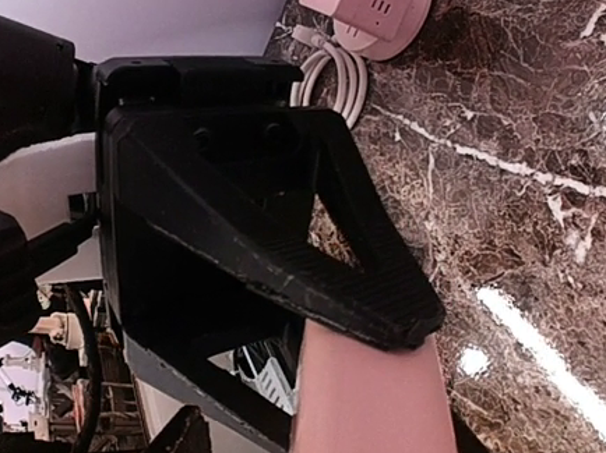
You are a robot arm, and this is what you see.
how far away is the surface at (448, 174) from the camera in this shot
No need to be exact. Reply in plain English. -> Somewhere near 13 inches.
Compare the surface at (246, 13) with the surface at (60, 180): which one is closer to the camera? Reply in plain English. -> The surface at (60, 180) is closer to the camera.
Depth to the surface at (536, 205), please. No need to be exact. Reply in plain English. -> 10 inches, roughly.
Given 2 inches, is the surface at (120, 126) nearer the camera than that? Return a boolean. -> false
The surface at (374, 88) is how far from the camera? No need to be exact. Reply in plain English. -> Close to 16 inches.
Is the surface at (242, 183) more distant from the camera than 8 inches? Return a boolean. -> false
